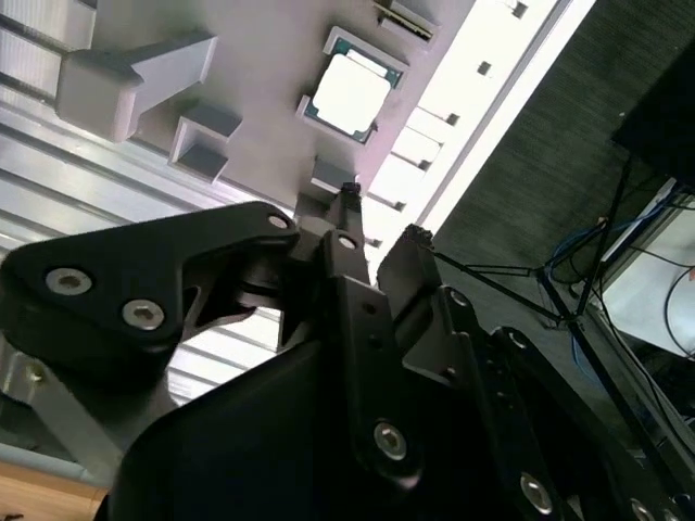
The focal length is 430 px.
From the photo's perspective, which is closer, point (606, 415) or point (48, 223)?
point (48, 223)

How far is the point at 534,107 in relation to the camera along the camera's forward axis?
1.105 metres

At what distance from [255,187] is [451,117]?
0.524ft

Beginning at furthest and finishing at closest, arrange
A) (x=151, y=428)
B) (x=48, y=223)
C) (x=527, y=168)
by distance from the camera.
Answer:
(x=527, y=168) > (x=48, y=223) > (x=151, y=428)

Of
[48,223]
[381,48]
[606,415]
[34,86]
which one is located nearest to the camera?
[381,48]

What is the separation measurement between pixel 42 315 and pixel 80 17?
0.313 meters

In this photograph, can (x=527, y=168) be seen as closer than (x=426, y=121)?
No

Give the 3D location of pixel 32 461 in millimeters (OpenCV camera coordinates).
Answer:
(-614, 399, 834)

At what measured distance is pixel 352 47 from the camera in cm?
27.7

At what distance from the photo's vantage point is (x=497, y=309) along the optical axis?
1.474 meters

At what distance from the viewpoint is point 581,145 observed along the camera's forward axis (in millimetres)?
1157

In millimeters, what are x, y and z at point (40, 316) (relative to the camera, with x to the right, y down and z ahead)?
(-45, 8, 62)

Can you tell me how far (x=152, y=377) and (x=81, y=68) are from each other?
0.154 meters

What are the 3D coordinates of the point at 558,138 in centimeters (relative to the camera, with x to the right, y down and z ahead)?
(57.1, -32.2, 114.7)

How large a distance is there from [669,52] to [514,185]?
18.11 inches

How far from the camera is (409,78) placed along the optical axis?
296mm

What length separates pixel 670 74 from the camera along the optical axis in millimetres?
1039

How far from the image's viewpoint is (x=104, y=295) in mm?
68

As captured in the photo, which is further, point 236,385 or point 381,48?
point 381,48

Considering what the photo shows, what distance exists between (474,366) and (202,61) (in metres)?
0.276

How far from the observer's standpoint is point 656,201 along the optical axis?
97.6 cm

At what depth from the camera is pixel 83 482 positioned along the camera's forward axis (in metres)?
0.830
